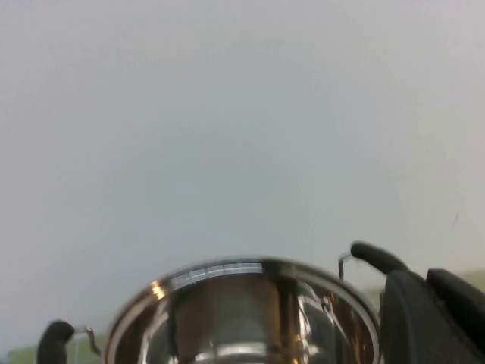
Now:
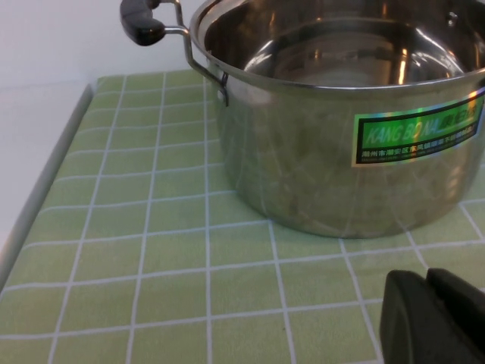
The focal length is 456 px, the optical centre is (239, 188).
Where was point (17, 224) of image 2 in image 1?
out of view
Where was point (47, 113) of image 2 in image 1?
out of view
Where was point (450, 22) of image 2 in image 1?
[325, 310]
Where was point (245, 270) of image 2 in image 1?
out of view
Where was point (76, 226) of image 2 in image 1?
out of view
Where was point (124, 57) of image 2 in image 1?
[35, 329]
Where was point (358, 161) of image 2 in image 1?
out of view
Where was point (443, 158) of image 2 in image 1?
out of view
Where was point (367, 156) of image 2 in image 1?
out of view
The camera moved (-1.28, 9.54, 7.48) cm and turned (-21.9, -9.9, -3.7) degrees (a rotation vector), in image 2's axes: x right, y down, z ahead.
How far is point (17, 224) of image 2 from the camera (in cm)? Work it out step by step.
Match in image 1: out of view, so can't triangulate
Depth by eye ≈ 40.1 cm
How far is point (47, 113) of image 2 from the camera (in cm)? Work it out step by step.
Match in image 1: out of view, so can't triangulate
Depth by eye ≈ 55.6 cm
